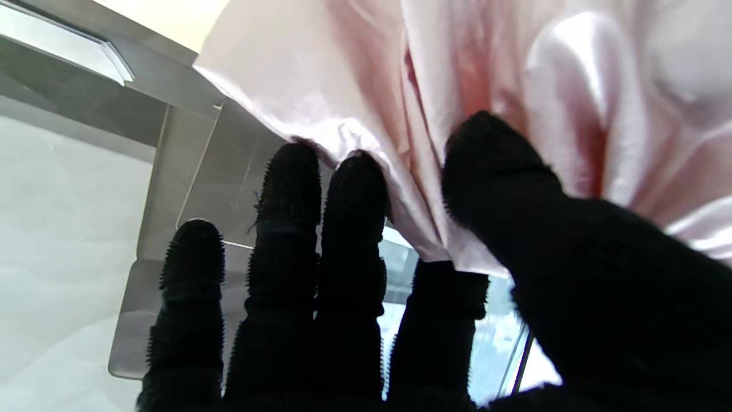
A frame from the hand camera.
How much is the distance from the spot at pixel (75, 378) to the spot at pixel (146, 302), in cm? Estimated: 11.9 cm.
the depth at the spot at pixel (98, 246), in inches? Looks like 14.9 in.
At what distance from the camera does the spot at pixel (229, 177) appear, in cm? 44.3 cm or so.
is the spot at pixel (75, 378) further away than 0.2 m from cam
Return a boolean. true
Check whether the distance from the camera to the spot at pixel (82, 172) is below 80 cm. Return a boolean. true
